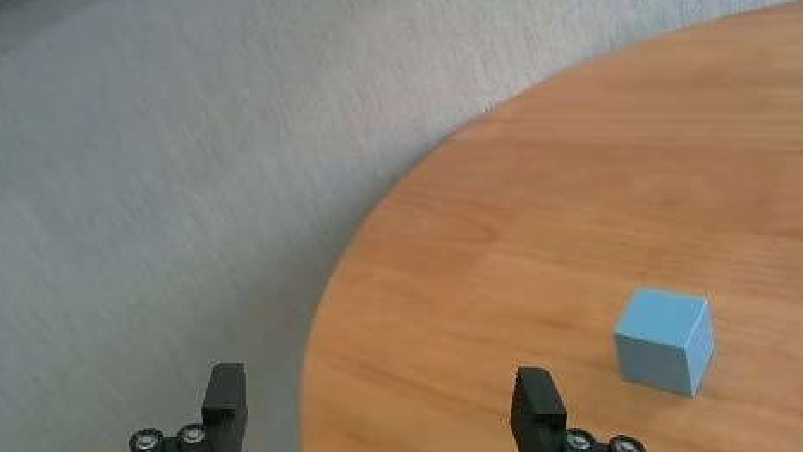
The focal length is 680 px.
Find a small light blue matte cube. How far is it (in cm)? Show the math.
Pixel: (664, 329)
Edges: (614, 332), (712, 350)
Span in the image = √((712 - 614)² + (350 - 332)²) = 100 px
Real span ≈ 4.4 cm
Depth = focal length · real span / span in the image = 680 · 4.4 / 100 = 29.9 cm
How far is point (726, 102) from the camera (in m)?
0.452
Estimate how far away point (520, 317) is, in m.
0.360
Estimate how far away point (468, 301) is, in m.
0.384
